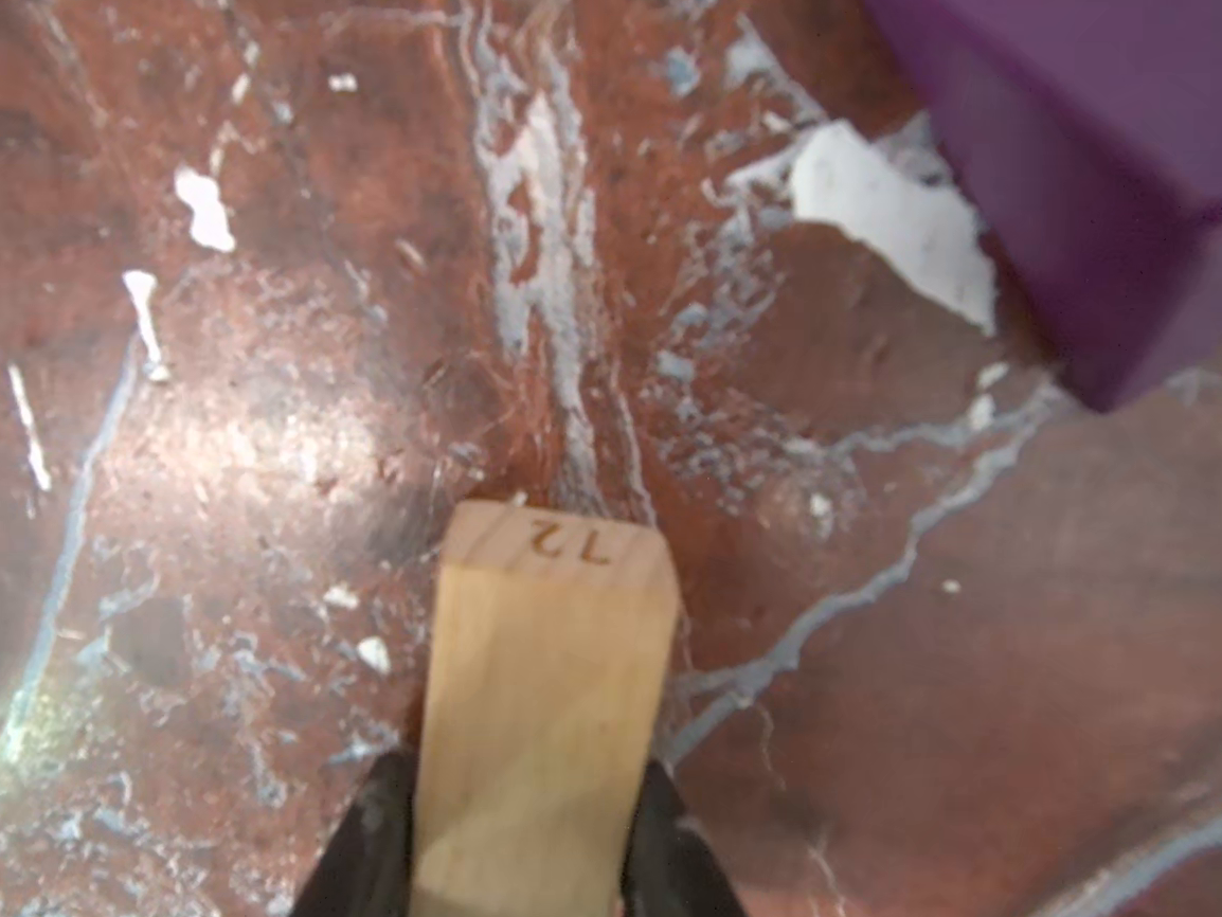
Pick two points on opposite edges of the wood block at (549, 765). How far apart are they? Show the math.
Real size ≈ 2.5 cm
Endpoints: (421, 751), (642, 775)
Apparent size = sqrt((642 - 421)^2 + (775 - 751)^2) = 222 px
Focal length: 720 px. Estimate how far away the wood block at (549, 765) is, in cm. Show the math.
Distance = focal length * real size / apparent size = 720 * 2.5 / 222 = 8.1 cm
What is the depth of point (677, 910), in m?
0.067
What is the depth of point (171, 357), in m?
0.085
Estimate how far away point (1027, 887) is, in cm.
9.8
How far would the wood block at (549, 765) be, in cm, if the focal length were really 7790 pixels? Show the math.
Distance = focal length * real size / apparent size = 7790 * 2.5 / 222 = 87.7 cm
